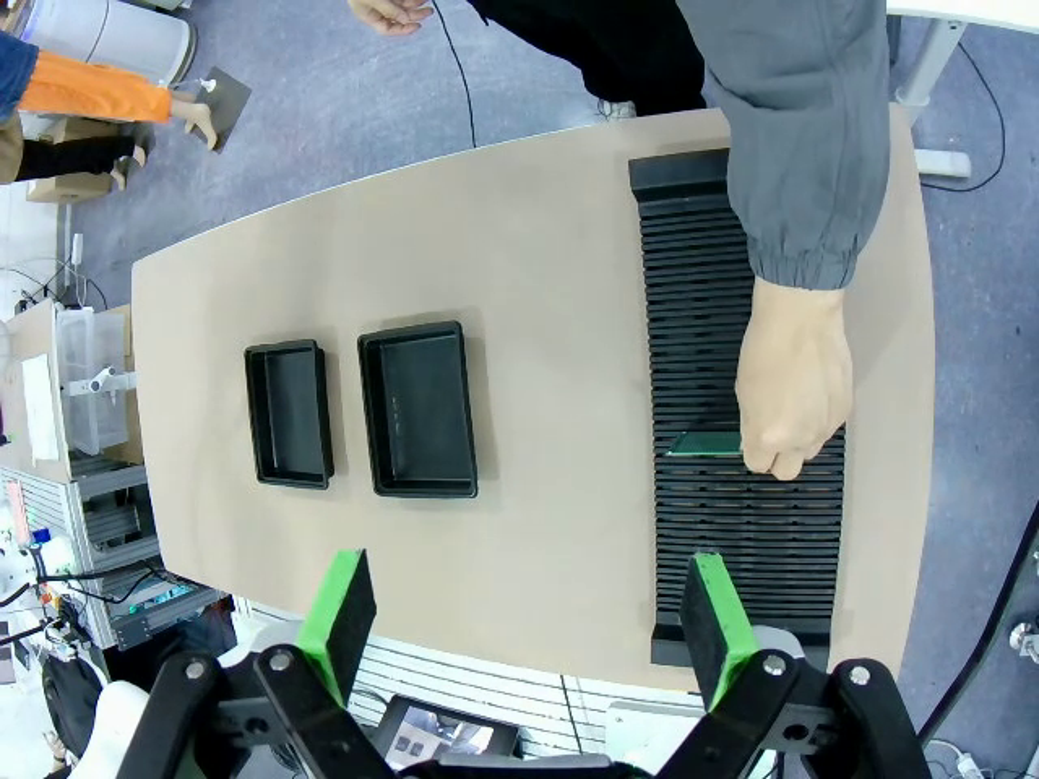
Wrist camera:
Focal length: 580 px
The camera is 55.4 centimetres above the tabletop.
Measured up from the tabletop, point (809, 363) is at 15.7 centimetres.
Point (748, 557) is 2.0 centimetres above the tabletop.
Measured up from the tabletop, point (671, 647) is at 4.8 centimetres.
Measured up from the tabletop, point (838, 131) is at 22.8 centimetres.
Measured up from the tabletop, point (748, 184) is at 19.9 centimetres.
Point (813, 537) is 2.1 centimetres above the tabletop.
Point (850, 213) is 19.9 centimetres above the tabletop.
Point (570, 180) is 0.0 centimetres above the tabletop.
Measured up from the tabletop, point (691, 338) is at 2.0 centimetres.
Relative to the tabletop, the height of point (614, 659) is 0.0 centimetres.
